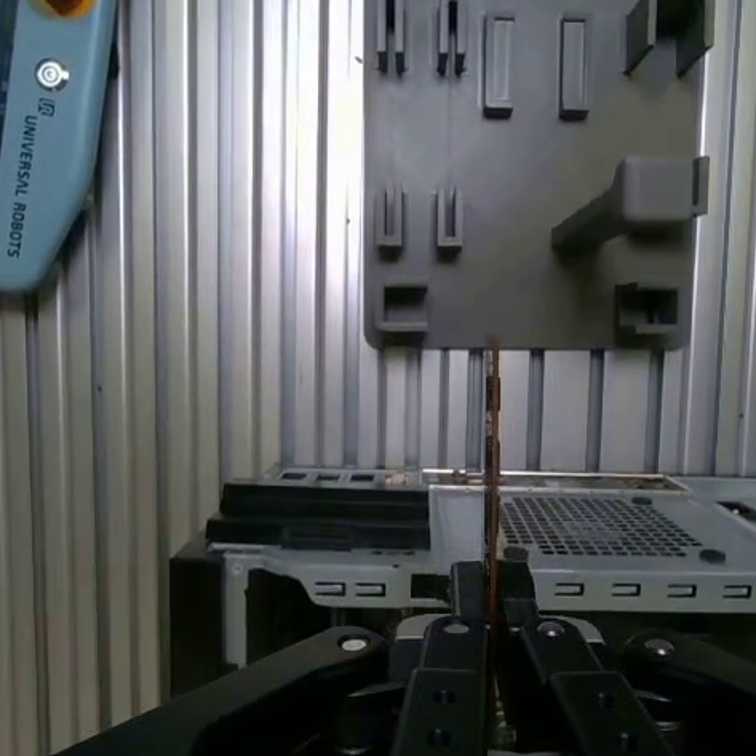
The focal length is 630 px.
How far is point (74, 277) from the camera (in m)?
0.39
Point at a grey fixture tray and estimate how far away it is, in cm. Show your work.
Location: (537, 183)
Edges: (365, 173), (708, 174)
Size in the image = sqrt((708 - 365)^2 + (174 - 173)^2) = 343 px
Actual size ≈ 19.8 cm
Distance from the camera = focal length * actual size / size in the image = 630 * 19.8 / 343 = 36.4 cm
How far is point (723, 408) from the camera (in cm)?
41.1
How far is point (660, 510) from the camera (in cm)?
32.1
